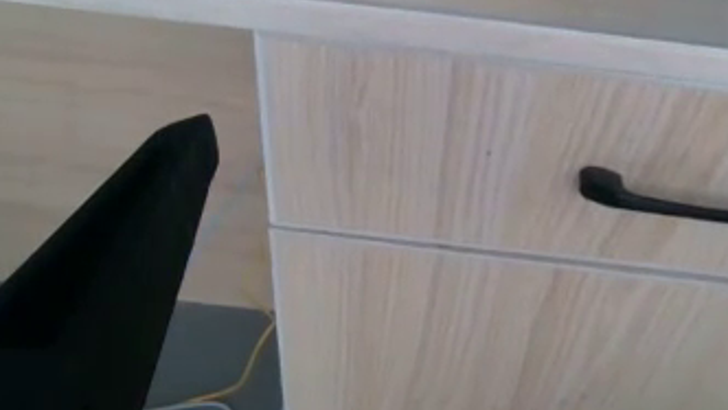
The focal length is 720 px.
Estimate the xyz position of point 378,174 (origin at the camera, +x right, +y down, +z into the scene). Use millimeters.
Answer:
(9, -15, 361)

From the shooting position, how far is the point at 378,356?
0.487 m

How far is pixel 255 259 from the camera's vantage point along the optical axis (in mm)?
1218

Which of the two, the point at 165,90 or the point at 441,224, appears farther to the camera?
the point at 165,90

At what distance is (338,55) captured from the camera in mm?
308

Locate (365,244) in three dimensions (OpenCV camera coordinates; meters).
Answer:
(0.002, 0.022, 0.402)

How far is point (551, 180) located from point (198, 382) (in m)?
1.014

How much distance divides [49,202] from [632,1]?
106.8 centimetres

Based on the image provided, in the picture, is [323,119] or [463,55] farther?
[323,119]

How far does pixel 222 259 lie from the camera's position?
1.229m

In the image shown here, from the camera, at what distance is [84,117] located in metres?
1.032

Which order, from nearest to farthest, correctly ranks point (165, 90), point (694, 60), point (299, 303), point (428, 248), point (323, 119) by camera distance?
point (694, 60), point (323, 119), point (428, 248), point (299, 303), point (165, 90)

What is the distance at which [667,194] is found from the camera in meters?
0.340

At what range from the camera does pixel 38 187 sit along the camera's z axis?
1.157 metres

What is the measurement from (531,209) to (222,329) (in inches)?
39.68

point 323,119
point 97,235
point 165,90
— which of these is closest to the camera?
point 97,235

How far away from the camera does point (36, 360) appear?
0.082 meters

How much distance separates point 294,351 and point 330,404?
7.3 cm

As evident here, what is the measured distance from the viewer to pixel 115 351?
94 mm

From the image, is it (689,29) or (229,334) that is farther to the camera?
(229,334)

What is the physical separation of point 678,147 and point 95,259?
0.288 meters

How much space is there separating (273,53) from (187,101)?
0.702 m

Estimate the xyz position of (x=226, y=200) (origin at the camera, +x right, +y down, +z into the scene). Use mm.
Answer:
(-200, -7, 1120)
